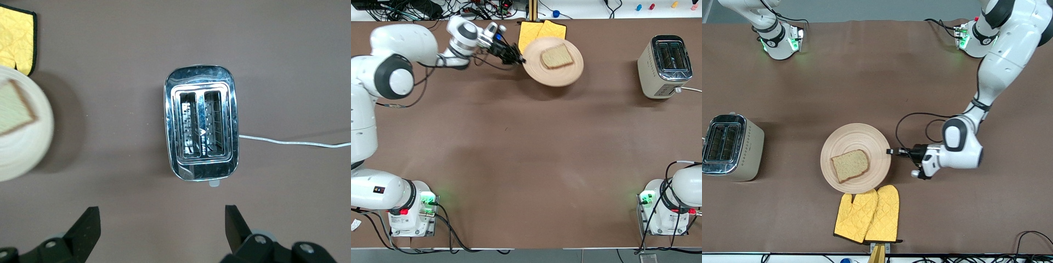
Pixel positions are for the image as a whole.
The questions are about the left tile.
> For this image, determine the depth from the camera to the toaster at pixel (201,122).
0.448 m
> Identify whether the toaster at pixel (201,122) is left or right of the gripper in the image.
right
